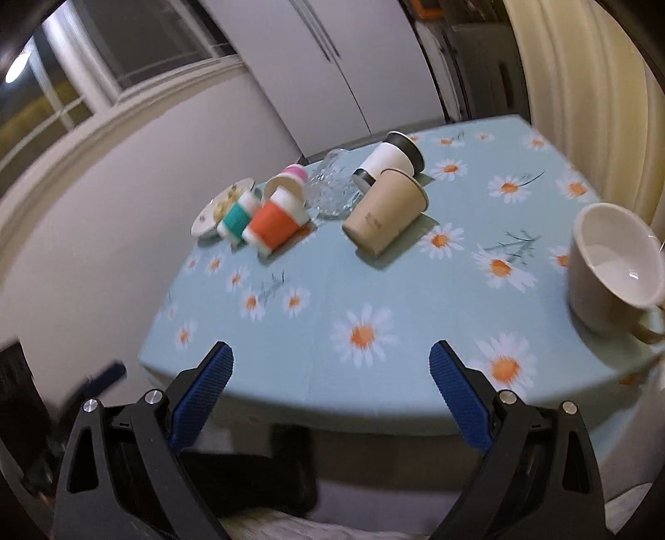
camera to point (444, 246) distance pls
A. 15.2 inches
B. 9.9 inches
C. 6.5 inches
B. 9.9 inches
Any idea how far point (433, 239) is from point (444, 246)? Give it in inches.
0.7 inches
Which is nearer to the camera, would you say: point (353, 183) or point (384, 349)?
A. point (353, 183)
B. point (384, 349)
B. point (384, 349)
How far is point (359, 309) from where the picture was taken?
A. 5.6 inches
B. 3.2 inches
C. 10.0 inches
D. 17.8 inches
C. 10.0 inches
